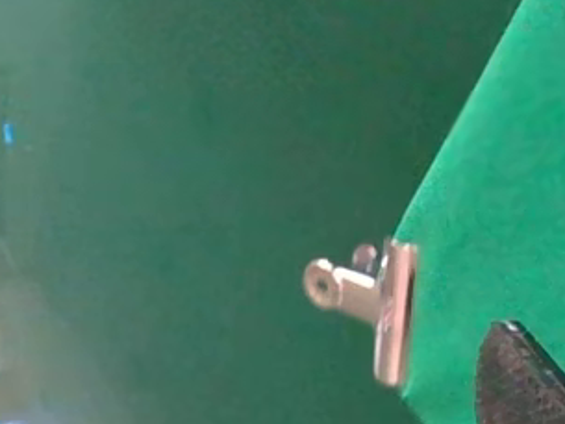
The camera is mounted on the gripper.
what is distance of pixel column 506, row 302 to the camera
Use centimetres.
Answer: 36.6
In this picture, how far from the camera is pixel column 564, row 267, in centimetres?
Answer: 34.1
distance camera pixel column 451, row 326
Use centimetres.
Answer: 39.3
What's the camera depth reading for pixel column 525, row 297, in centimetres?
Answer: 35.7
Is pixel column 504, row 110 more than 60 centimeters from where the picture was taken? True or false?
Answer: false
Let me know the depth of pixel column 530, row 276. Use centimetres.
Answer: 35.3
